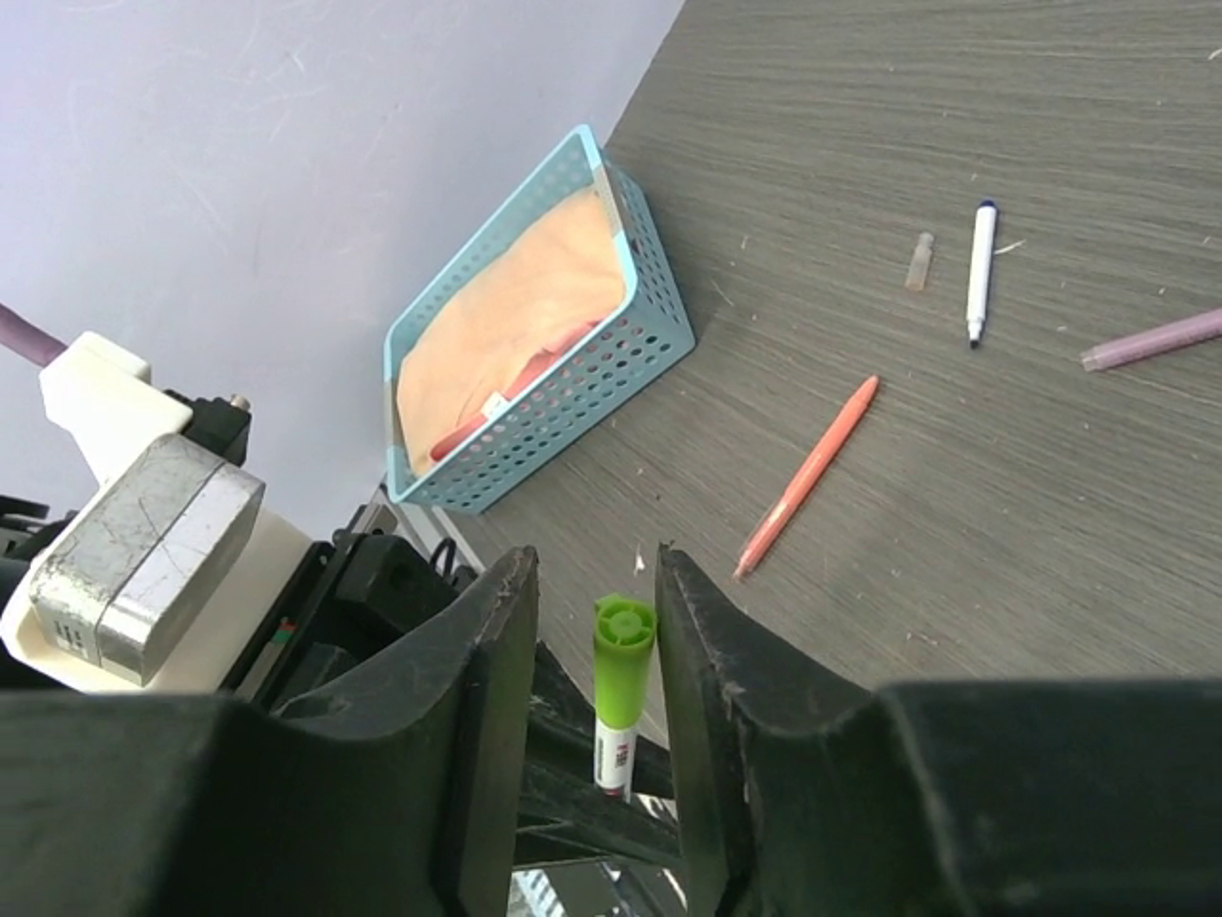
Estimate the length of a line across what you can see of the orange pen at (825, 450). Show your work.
True size ≈ 14.4 cm
Edge pixels: (735, 577), (877, 378)
Size in the image = √((877 − 735)² + (577 − 378)²) = 244 px
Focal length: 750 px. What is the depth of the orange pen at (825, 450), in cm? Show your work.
Depth = focal length × true size ÷ size in the image = 750 × 14.4 ÷ 244 = 44.3 cm
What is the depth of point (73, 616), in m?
0.136
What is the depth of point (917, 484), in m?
0.400
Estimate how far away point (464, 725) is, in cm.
7.3
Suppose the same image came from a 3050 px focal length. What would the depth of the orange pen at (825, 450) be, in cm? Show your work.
Depth = focal length × true size ÷ size in the image = 3050 × 14.4 ÷ 244 = 180.0 cm
